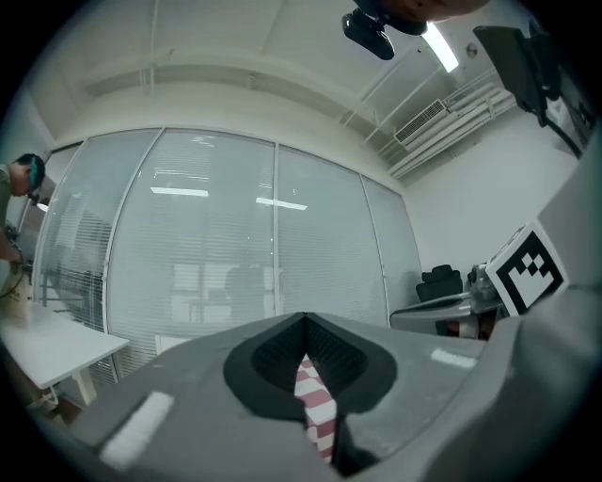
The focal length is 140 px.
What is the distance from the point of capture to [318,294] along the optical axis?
93.7 cm

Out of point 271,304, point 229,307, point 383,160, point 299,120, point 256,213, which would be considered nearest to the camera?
point 229,307

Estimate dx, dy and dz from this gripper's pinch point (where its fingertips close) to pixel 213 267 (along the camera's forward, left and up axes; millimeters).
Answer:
(593, 504, -92)

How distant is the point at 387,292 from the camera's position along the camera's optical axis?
4.048 feet

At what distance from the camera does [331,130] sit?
64.71 inches

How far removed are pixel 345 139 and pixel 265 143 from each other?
1266mm

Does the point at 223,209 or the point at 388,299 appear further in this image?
the point at 388,299

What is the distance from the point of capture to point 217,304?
66.1cm

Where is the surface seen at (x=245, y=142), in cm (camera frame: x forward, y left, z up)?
(101.7, 48.3, 84.2)

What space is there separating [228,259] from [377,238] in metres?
1.36

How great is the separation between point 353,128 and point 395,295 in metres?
2.57

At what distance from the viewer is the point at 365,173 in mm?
1642

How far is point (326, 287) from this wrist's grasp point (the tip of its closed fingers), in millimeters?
925

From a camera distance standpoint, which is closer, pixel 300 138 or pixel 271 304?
pixel 271 304

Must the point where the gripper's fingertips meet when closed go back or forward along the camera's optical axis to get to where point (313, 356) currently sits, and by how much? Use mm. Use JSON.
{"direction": "back", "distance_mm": 19}

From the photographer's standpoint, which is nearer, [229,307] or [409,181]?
[229,307]

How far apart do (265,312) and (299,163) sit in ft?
4.03

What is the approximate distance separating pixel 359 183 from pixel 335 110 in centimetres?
131.3

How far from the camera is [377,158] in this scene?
79.45 inches

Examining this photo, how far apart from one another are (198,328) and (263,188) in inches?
37.95

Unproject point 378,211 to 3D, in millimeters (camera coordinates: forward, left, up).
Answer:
(1537, -891, 356)

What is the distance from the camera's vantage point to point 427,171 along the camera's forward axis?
5.834ft

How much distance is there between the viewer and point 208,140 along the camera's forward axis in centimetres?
86.9

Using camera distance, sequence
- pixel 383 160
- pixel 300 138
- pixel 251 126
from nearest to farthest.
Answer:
pixel 251 126 < pixel 300 138 < pixel 383 160

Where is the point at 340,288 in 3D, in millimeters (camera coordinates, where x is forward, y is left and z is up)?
(1022, -280, -354)

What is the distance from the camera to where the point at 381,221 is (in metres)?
1.50

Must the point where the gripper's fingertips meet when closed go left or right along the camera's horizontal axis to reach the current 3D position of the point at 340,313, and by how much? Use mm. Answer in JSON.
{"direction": "right", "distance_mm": 274}
